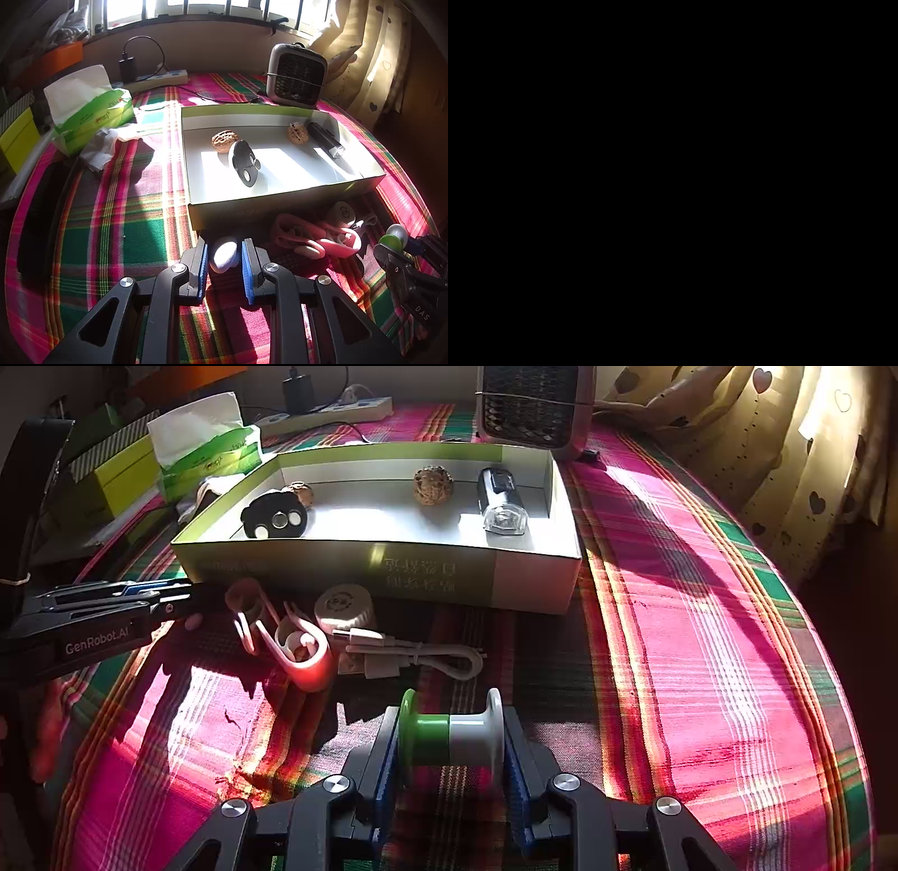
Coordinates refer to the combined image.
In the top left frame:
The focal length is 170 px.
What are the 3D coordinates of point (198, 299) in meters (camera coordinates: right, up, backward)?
(-0.011, -0.047, -0.064)

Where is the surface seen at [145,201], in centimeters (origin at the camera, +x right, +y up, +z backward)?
(-7.1, -1.0, -14.5)

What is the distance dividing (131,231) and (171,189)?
0.05 meters

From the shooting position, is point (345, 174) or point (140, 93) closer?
point (345, 174)

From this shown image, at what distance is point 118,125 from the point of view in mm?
210

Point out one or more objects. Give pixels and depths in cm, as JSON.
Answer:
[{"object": "open cardboard box", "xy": [280, 202], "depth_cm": 12.1}, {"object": "power strip", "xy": [159, 79], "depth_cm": 33.2}, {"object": "green tissue pack", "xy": [93, 112], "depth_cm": 18.6}, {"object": "small grey heater", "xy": [297, 75], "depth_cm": 25.2}, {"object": "black flashlight", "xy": [325, 137], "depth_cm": 20.5}, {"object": "black oval gadget", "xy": [245, 163], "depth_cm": 14.6}]

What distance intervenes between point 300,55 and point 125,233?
0.37m

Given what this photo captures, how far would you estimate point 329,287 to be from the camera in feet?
0.19

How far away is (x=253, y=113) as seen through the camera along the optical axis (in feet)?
0.71

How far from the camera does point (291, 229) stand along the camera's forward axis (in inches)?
4.86

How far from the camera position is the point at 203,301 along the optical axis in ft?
0.32

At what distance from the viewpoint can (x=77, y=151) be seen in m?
0.17

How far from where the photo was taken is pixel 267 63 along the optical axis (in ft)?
1.63

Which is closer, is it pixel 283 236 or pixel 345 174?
pixel 283 236

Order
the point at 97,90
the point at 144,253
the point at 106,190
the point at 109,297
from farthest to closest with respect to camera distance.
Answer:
1. the point at 97,90
2. the point at 106,190
3. the point at 144,253
4. the point at 109,297

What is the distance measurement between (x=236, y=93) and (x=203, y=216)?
1.019ft

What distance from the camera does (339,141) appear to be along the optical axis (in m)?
0.22

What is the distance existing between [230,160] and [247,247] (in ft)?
0.23
